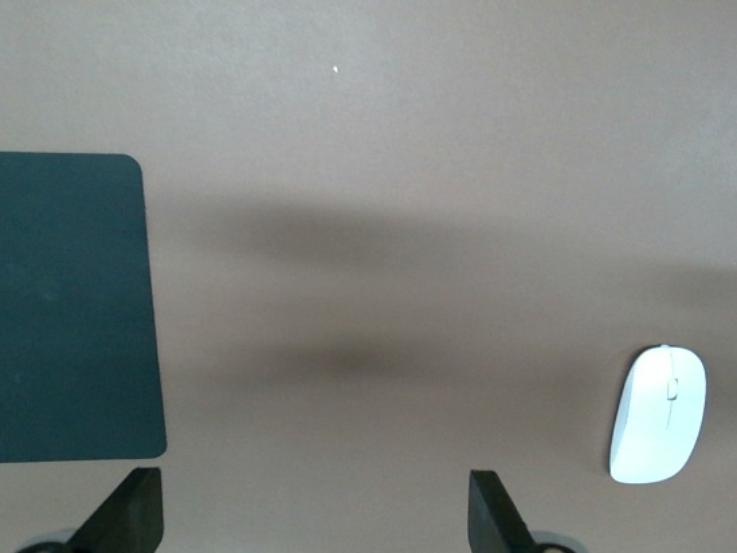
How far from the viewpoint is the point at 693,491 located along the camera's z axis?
0.427 m

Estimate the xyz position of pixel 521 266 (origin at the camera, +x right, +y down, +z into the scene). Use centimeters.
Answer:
(10.2, -0.7, 35.2)

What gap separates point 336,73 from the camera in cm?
30.3

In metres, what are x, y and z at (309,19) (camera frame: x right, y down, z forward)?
(-0.033, -0.145, 0.293)

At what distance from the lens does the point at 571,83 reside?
12.67 inches

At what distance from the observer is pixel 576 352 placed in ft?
1.235

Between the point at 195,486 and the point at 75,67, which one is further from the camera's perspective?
the point at 195,486

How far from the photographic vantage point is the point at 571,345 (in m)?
0.374

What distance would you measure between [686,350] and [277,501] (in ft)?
1.035

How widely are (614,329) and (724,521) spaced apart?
0.218 meters

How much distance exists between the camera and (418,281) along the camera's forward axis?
13.64 inches

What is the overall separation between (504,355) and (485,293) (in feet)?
0.162

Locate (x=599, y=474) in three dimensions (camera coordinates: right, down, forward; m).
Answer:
(0.181, 0.156, 0.411)

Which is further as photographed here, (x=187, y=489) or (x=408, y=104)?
(x=187, y=489)

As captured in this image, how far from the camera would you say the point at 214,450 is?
364 millimetres

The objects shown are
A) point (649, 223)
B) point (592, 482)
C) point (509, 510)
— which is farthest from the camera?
point (592, 482)

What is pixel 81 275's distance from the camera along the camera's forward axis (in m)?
0.318

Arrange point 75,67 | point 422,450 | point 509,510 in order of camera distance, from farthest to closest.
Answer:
point 422,450 → point 75,67 → point 509,510

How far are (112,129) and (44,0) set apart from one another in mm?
72

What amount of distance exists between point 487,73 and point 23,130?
0.273m

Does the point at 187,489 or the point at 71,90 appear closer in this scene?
the point at 71,90

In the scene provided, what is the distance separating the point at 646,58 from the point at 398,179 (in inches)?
6.59

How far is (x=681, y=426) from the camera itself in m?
0.375
